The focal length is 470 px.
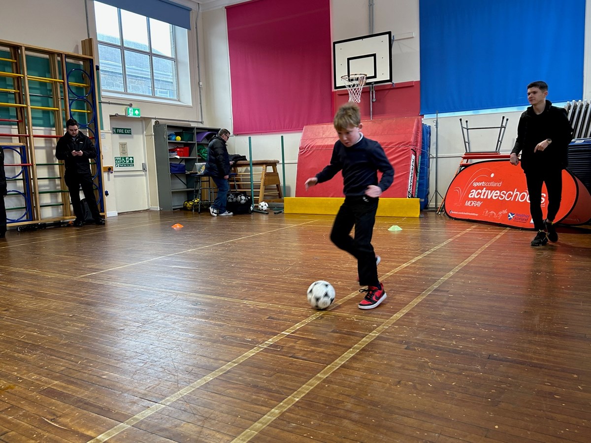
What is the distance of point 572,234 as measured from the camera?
6355 mm

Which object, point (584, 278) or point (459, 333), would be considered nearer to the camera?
point (459, 333)

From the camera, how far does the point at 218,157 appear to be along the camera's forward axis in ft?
33.9

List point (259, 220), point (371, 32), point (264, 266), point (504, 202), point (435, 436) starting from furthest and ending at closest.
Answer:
point (371, 32)
point (259, 220)
point (504, 202)
point (264, 266)
point (435, 436)

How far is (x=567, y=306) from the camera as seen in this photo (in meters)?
3.31

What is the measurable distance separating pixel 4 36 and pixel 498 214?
9.68 meters

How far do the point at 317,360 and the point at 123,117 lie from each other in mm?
11190

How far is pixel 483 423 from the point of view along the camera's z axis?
1881 mm

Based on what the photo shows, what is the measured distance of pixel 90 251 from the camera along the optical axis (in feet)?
20.8

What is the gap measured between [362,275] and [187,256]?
2.86 metres

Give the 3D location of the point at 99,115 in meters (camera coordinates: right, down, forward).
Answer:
(-4.49, -2.43, 10.81)

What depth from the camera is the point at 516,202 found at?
23.5 feet

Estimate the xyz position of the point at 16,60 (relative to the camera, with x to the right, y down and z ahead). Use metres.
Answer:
(-5.31, -3.05, 8.95)

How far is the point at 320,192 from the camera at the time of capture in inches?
406

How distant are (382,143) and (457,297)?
260 inches

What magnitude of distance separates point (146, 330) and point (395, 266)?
2.62 m

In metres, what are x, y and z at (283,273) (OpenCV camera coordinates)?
(-0.11, 0.51, 4.62)

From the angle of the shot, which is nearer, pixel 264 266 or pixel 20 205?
pixel 264 266

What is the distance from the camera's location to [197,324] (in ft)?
10.6

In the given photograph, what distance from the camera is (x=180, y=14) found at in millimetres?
13086

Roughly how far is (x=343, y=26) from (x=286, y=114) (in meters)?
2.60

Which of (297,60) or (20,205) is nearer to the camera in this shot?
(20,205)

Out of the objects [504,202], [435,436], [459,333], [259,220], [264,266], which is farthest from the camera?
[259,220]
